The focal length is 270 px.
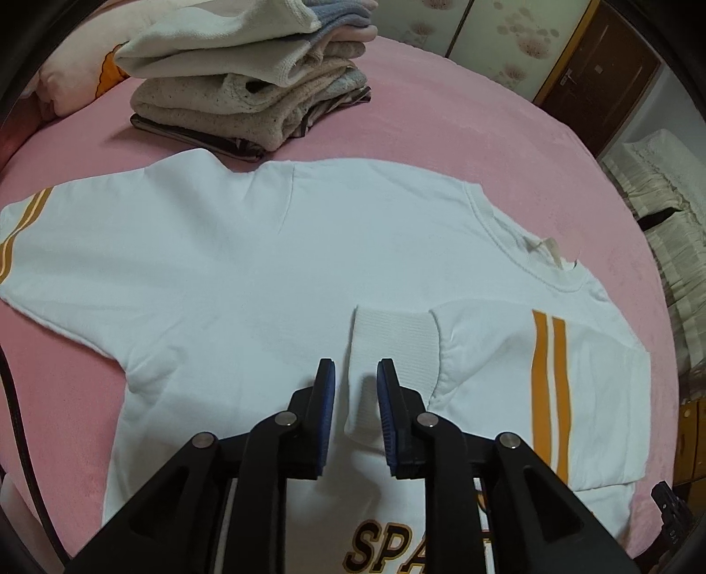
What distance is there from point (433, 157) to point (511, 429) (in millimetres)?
273

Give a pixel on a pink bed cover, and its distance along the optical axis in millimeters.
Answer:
[441, 119], 333 millimeters

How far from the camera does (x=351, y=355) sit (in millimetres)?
143

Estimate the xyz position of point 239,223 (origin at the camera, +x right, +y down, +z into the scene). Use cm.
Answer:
(-7.4, -5.1, 16.4)

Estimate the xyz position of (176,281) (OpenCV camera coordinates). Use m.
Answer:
(-0.102, -0.011, 0.135)

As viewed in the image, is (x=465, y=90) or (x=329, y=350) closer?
(x=329, y=350)

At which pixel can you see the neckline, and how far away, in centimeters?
[525,261], 20.5 centimeters

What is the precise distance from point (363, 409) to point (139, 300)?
0.460 ft

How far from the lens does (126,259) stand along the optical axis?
131 mm

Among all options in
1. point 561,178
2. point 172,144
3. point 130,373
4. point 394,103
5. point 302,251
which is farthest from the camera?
point 561,178

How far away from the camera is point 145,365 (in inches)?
3.93

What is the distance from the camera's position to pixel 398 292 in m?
0.167

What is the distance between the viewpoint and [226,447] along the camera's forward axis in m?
0.070

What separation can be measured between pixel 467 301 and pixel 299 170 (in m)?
0.161

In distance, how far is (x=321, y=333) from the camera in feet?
0.478

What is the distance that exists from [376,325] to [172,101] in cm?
28.4

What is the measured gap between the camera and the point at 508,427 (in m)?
0.140

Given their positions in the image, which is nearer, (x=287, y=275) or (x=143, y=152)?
(x=287, y=275)

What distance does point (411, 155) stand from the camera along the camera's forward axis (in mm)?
258
